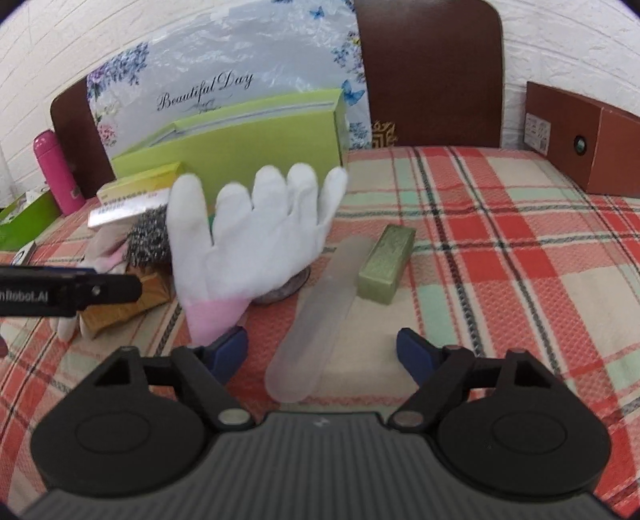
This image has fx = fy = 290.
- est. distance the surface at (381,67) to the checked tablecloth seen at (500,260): 30cm
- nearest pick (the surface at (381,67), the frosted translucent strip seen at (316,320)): the frosted translucent strip seen at (316,320)
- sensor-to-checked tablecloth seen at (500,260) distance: 20cm
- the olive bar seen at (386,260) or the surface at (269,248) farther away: the olive bar seen at (386,260)
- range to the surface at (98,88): 36cm
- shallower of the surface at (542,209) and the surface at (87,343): the surface at (87,343)
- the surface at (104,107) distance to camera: 38cm
